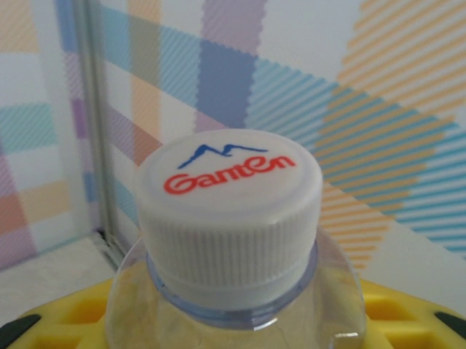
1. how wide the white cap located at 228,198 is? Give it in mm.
Close to 43 millimeters.
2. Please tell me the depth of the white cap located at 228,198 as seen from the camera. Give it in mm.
64 millimeters or so.
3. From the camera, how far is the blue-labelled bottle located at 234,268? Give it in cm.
6.2 centimeters or so.
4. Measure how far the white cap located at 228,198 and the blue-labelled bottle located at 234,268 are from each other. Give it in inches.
Best guess: 0.6 inches.
